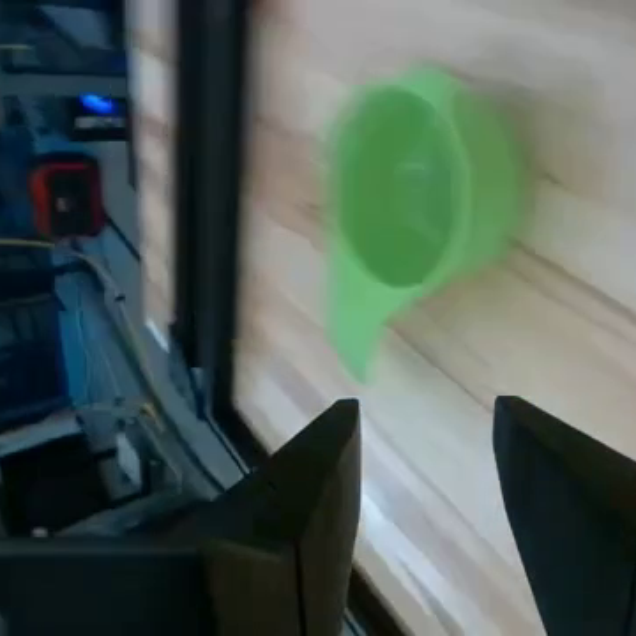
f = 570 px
### Looking at the image, how far left or right of the fingertips is the green measuring cup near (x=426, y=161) (cm)?
Right: 1.1 cm.

### Could you estimate how far the green measuring cup is from the camera (cm)?
22.9 cm.

